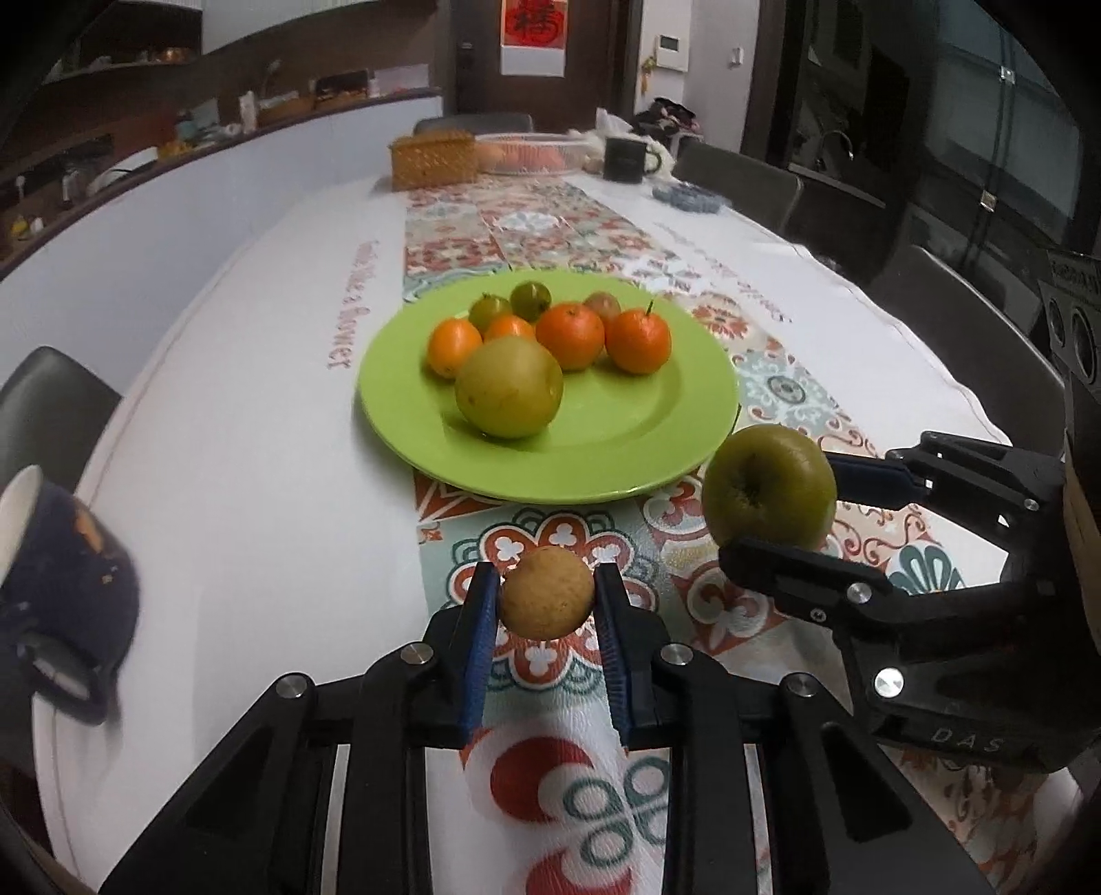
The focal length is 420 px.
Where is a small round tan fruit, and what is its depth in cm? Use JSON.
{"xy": [546, 593], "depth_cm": 10.5}
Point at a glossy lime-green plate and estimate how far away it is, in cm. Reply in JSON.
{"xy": [619, 440], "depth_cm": 20.8}
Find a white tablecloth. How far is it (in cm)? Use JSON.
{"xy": [241, 448], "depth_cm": 20.8}
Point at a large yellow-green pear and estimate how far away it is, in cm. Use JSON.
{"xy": [509, 386], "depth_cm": 17.8}
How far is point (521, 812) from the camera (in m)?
0.108
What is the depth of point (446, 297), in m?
0.279
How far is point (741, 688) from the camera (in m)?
0.071
